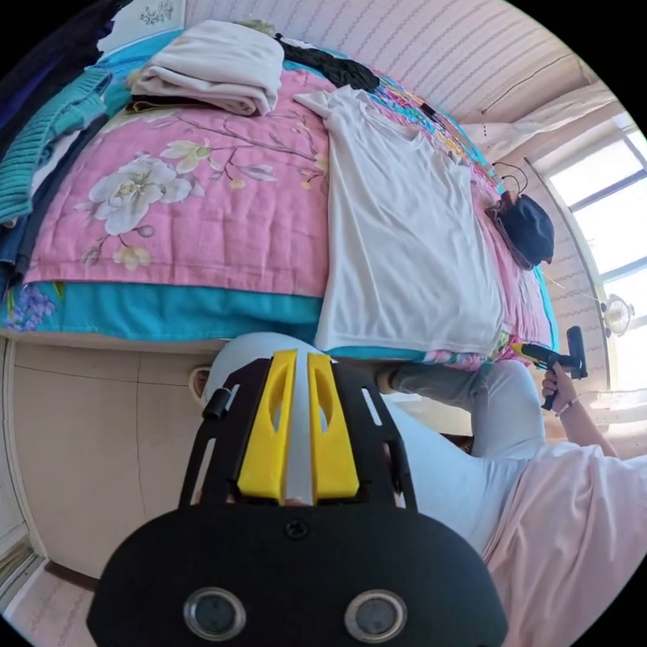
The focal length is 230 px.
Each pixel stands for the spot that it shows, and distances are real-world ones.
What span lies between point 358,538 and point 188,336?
0.301 m

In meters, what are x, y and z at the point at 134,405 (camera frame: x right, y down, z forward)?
(-0.674, 0.276, 0.603)

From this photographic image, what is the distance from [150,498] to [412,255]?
3.679ft

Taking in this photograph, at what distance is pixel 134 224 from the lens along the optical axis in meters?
0.200

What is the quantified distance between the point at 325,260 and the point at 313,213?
76 millimetres

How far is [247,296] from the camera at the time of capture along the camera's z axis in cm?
27.3

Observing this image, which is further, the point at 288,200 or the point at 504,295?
the point at 504,295

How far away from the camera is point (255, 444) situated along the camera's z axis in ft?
0.217

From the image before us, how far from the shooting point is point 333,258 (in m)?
0.306

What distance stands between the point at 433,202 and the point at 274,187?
0.415 m

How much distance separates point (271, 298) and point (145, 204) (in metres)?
0.207

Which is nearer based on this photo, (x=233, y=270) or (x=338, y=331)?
(x=233, y=270)

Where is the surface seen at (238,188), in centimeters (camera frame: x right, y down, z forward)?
(-11.0, -18.8, 27.1)

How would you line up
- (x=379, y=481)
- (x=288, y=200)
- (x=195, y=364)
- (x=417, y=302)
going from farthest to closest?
(x=195, y=364), (x=417, y=302), (x=288, y=200), (x=379, y=481)

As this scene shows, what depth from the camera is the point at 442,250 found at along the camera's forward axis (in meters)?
0.432

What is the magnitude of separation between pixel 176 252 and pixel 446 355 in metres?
0.543

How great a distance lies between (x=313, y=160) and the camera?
34.7 centimetres

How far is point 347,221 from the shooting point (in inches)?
12.71

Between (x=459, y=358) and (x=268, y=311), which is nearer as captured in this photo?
(x=268, y=311)

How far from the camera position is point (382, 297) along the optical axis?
1.135ft

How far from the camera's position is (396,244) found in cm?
36.2

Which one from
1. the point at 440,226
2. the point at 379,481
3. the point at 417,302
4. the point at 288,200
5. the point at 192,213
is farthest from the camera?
the point at 440,226

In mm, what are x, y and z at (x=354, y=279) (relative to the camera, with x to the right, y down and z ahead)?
(44, -62, 322)
